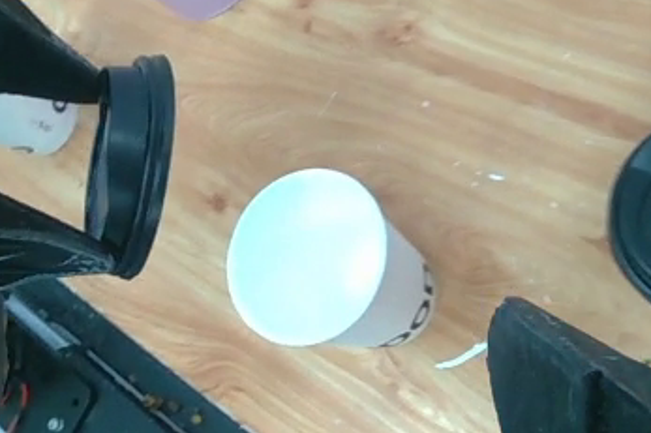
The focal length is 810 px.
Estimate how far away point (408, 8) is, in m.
0.541
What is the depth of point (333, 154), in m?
0.538
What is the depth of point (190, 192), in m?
0.591
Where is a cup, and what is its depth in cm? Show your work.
Location: (333, 278)
Opposite edges: (227, 255), (422, 260)
Size in the image = sqrt((422 - 227)^2 + (260 - 255)^2) = 195 px
Physical size: about 10.2 cm
Distance = focal length * physical size / size in the image = 810 * 10.2 / 195 = 42.4 cm
